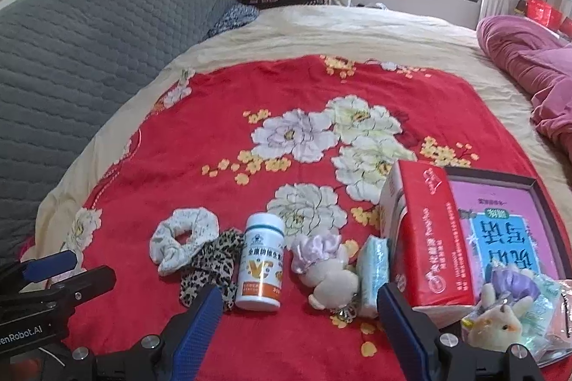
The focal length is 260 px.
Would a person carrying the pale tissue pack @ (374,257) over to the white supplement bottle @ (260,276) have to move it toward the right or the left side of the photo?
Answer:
left
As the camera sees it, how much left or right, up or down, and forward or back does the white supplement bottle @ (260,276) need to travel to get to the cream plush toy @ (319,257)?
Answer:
right: 0.063 metres, up: 0.018 metres, forward: 0.015 metres
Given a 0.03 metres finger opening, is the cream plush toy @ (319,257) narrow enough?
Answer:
no
